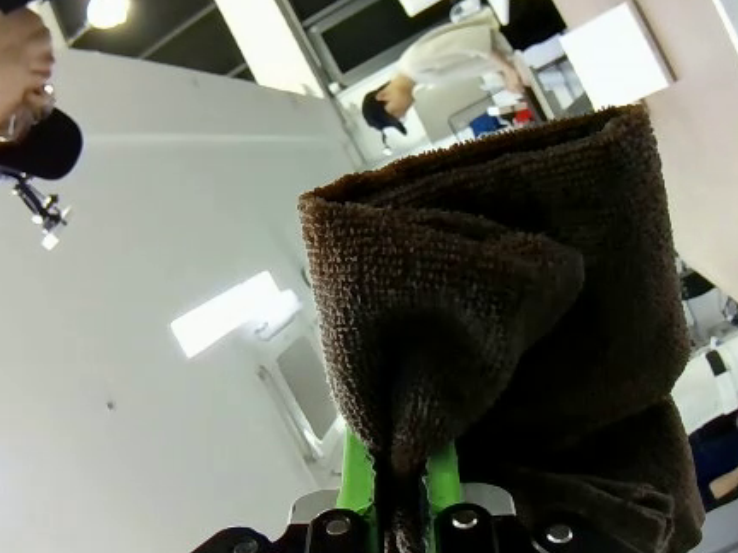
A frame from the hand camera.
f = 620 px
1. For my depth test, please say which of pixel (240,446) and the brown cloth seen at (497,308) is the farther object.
Pixel (240,446).
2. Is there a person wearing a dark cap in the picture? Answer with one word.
Yes
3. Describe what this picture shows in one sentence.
A gripper with green fingers holds a dark brown cloth in a bright room, with a pale ceiling and people in the background seen at a tilted angle.
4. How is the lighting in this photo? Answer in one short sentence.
The room is brightly lit, with some lights looking washed out white.
